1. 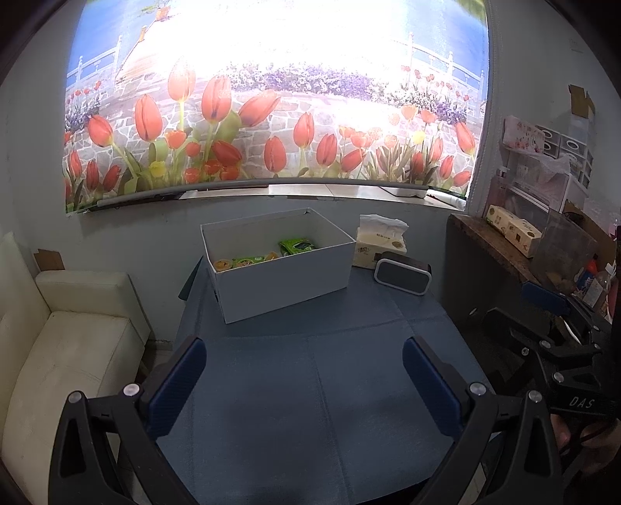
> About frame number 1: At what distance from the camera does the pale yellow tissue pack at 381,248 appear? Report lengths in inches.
around 22.7 inches
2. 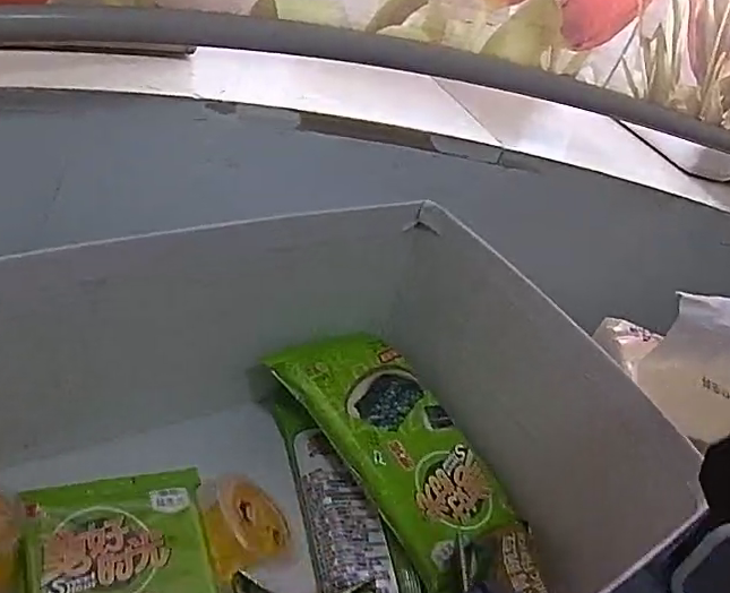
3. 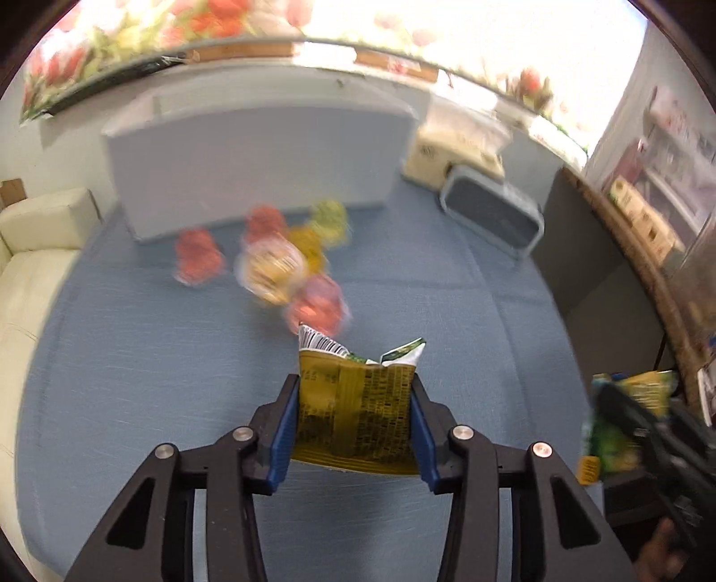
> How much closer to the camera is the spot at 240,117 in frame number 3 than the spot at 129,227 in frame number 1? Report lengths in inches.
18.5 inches
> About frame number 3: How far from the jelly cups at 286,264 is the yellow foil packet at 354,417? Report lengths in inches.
around 4.8 inches
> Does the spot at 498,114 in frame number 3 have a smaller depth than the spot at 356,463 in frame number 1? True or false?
false
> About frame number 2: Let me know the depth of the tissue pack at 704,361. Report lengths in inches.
around 14.5 inches
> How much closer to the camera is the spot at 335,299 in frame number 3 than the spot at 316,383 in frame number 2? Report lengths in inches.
5.6 inches
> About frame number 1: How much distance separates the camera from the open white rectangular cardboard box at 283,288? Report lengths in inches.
around 17.8 inches
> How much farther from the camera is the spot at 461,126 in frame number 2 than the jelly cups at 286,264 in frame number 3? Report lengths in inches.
10.9 inches
